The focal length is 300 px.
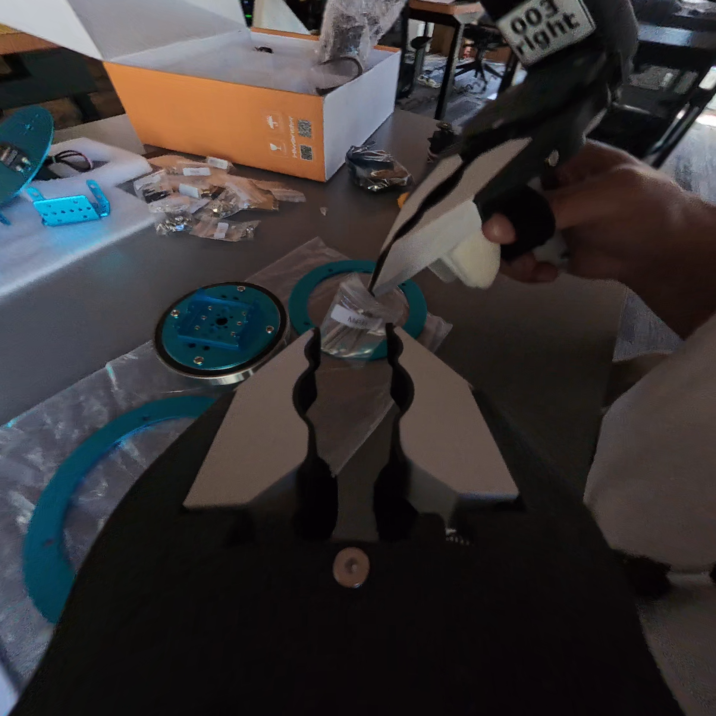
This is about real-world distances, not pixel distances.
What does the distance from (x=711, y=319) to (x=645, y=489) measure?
10.3 cm

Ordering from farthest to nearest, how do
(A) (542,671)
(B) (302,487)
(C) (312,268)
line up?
1. (C) (312,268)
2. (B) (302,487)
3. (A) (542,671)

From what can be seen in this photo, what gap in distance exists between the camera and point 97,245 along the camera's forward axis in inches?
11.25

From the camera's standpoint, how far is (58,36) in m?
0.357

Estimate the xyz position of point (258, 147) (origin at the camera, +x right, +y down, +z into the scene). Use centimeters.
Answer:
(-12.5, -26.4, 37.7)

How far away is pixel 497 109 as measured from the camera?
176 millimetres

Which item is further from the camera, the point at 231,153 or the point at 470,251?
the point at 231,153

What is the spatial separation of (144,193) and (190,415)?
294 mm

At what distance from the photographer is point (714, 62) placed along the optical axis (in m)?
1.266

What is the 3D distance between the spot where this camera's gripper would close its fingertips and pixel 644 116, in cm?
221.8

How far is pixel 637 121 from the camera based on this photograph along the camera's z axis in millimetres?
1479

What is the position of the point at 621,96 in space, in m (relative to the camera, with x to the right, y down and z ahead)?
(1.329, -1.318, 1.513)

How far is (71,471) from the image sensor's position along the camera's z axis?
17.0 cm

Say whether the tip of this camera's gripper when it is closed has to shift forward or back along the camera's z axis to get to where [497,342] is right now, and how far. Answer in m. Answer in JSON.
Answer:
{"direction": "forward", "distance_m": 0.096}

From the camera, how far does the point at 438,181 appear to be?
6.89 inches

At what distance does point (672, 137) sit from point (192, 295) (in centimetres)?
254.8

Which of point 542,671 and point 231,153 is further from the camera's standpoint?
point 231,153

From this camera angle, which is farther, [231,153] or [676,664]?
[231,153]

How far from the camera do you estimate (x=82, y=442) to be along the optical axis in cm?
18.1

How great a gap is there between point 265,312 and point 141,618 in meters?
0.200

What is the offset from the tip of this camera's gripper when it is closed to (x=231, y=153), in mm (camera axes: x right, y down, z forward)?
(-166, -255, 242)

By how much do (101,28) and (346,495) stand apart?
2.159 feet

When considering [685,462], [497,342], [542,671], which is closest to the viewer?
[542,671]

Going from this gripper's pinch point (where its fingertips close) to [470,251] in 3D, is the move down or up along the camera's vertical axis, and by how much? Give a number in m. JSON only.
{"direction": "up", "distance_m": 0.044}

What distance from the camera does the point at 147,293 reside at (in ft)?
0.841

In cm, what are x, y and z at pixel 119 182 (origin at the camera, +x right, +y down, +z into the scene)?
(-27.6, -20.3, 34.8)

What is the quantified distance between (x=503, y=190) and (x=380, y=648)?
0.166 metres
